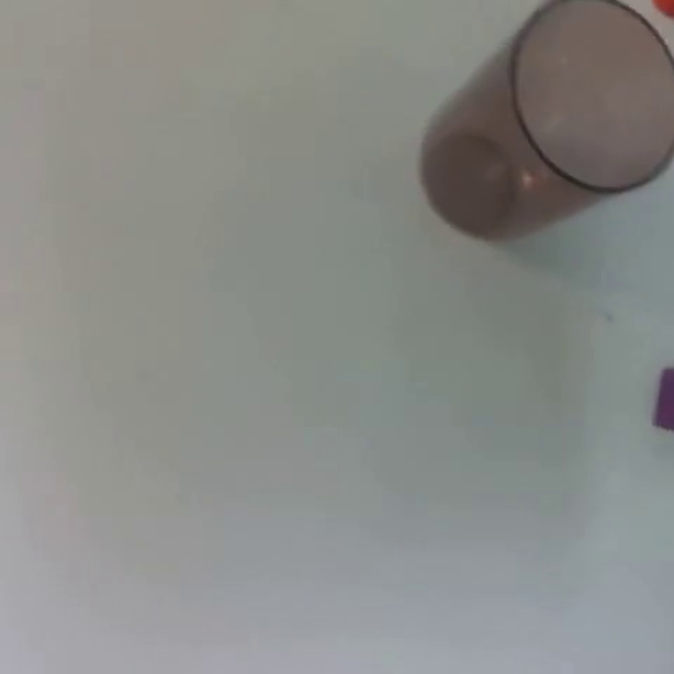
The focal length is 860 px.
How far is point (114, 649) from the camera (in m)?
0.304
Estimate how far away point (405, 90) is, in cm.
38.1
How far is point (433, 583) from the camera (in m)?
0.357
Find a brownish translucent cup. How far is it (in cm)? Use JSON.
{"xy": [597, 118], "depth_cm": 33.1}
